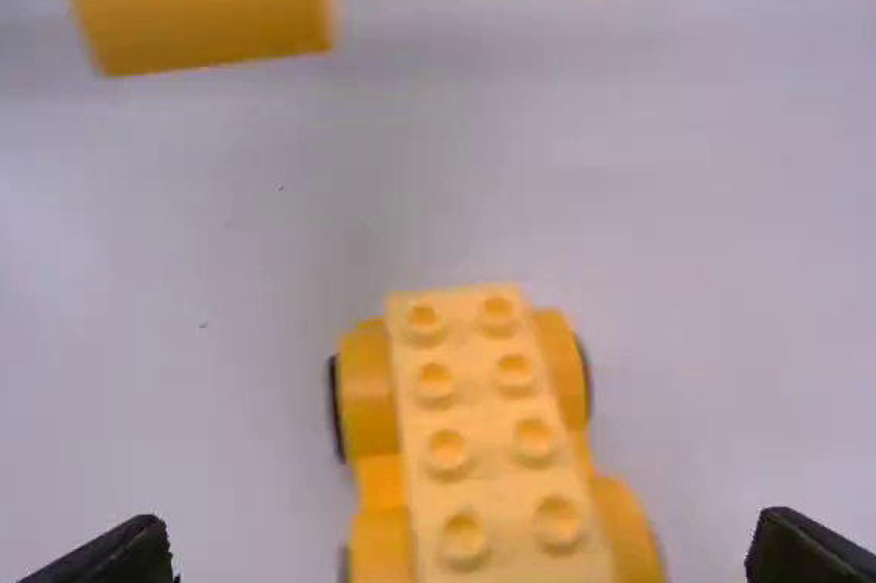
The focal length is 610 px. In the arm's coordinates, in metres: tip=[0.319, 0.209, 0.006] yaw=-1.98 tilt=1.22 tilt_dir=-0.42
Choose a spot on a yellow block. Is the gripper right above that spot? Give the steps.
Yellow block: pixel (157, 5)
Spot straight below the gripper: (462, 563)
Gap right in the picture ≈ -0.042 m
Gap up in the picture ≈ 0.043 m
Picture right, in the arm's axes = (cos(yaw), sin(yaw)) = (cos(-1.98), sin(-1.98)) = (-0.398, -0.917)
Picture up, in the arm's axes = (-sin(yaw), cos(yaw)) = (0.917, -0.398)
Move = gap right × picture right + gap up × picture up = -0.042 × (-0.398, -0.917) + 0.043 × (0.917, -0.398) = (0.056, 0.021) m
Goal = tip + move = (0.319, 0.209) + (0.056, 0.021) = (0.375, 0.230) m
Distance to move = √(0.056² + 0.021²) = 0.060 m
Lined up (within 0.02 m)? 0.060 ≥ 0.02, so no
